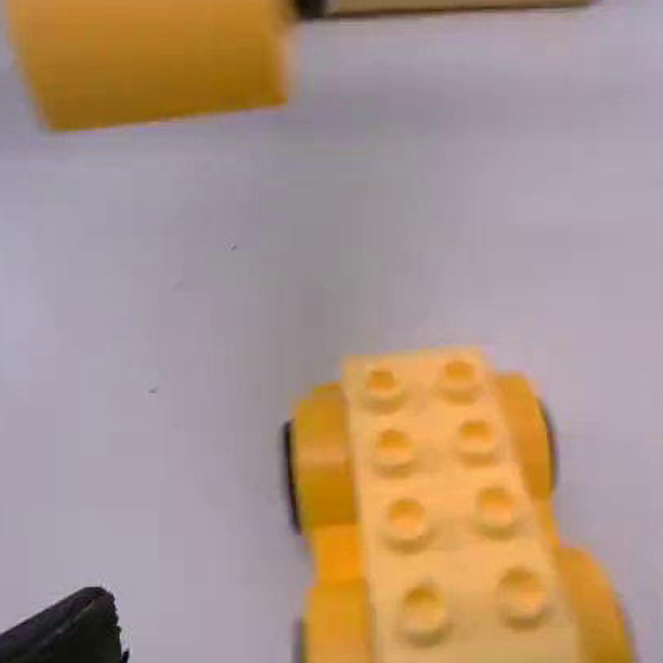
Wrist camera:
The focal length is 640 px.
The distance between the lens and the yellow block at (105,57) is 78 mm.
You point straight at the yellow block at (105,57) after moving 40 mm left and 76 mm up.
